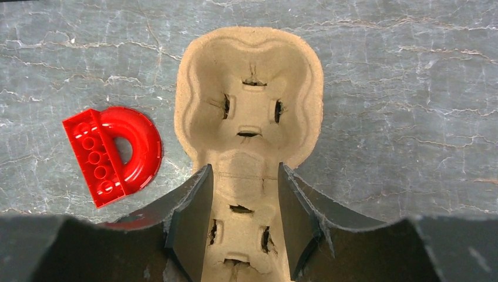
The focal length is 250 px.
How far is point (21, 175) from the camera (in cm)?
28.1
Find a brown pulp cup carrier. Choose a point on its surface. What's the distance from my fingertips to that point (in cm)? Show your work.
Where the fingertips would meet: at (245, 170), depth ≈ 15.0 cm
Brown pulp cup carrier: at (249, 104), depth ≈ 22.3 cm
Forward = object depth − fingertip depth = 22.3 − 15.0 = 7.3 cm
Right of the fingertips ≈ 0.3 cm
Down from the fingertips ≈ -5.0 cm
Total distance = √(forward² + right² + down²) = √(7.3² + 0.3² + (-5.0)²) = 8.9 cm
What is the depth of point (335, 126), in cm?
25.5
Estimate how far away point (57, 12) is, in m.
0.287
